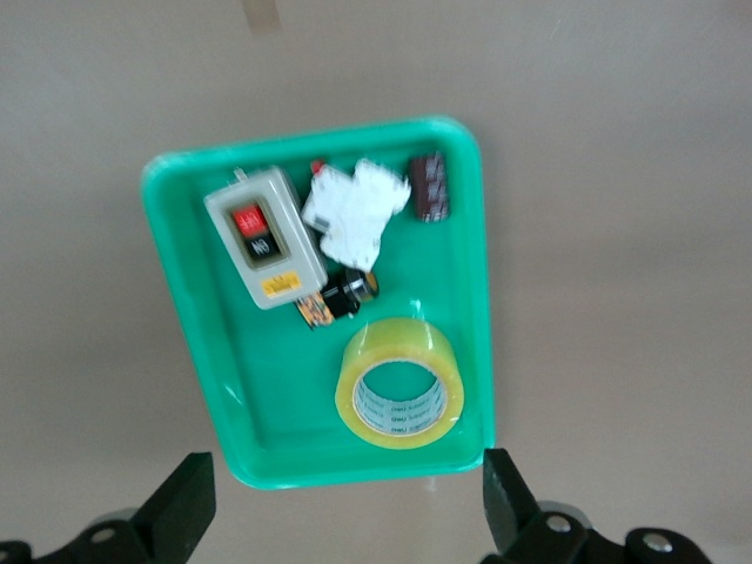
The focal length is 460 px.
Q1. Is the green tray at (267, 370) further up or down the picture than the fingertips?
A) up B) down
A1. A

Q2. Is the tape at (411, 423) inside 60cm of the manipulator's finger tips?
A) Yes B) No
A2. A

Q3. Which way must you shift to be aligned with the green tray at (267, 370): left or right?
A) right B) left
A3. B

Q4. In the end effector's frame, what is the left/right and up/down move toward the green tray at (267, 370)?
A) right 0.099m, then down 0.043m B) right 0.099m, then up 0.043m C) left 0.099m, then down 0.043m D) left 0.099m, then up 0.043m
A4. C

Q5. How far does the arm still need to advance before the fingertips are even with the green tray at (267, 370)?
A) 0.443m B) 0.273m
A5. B

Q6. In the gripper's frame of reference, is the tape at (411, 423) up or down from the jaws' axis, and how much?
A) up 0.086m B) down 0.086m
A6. B

